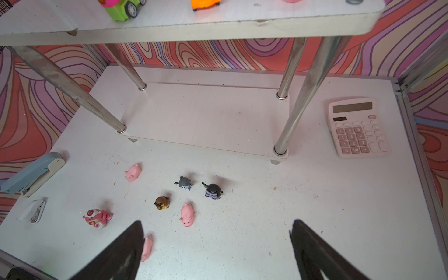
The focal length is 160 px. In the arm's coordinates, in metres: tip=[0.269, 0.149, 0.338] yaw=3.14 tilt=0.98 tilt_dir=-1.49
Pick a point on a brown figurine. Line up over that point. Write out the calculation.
Brown figurine: pixel (161, 202)
Spot straight below the gripper: (234, 233)
Offset right in the image ≈ -0.182 m
Offset up in the image ≈ 0.063 m
Image right, in the arm's axes = (cos(yaw), sin(yaw)) = (cos(3.14), sin(3.14)) = (-1.000, 0.002)
Image up, in the arm's axes = (-sin(yaw), cos(yaw)) = (-0.002, -1.000)
Move = offset right * image right + offset up * image up = -0.182 * (-1.000, 0.002) + 0.063 * (-0.002, -1.000) = (0.182, -0.063) m
Goal = tip + move = (0.269, 0.149) + (0.182, -0.063) = (0.451, 0.086) m
Distance to move = sqrt(0.182^2 + (-0.063)^2) = 0.193 m
Lined up already (within 0.02 m)? 0.193 >= 0.02, so no
